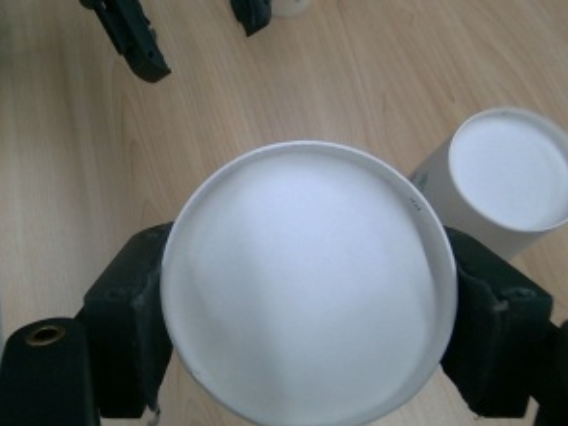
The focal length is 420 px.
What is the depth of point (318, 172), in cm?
8.2
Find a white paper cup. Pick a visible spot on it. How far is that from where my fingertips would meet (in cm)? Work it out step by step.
Where the fingertips would meet: at (296, 255), depth ≈ 11.2 cm
White paper cup: at (499, 180), depth ≈ 16.2 cm
Ahead = object depth - fingertip depth = 16.2 - 11.2 = 5.0 cm
Right of the fingertips ≈ 8.3 cm
Down from the fingertips ≈ -2.6 cm
Total distance = √(ahead² + right² + down²) = √(5.0² + 8.3² + (-2.6)²) = 10.0 cm
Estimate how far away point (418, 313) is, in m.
0.078
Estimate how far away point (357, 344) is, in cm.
7.8
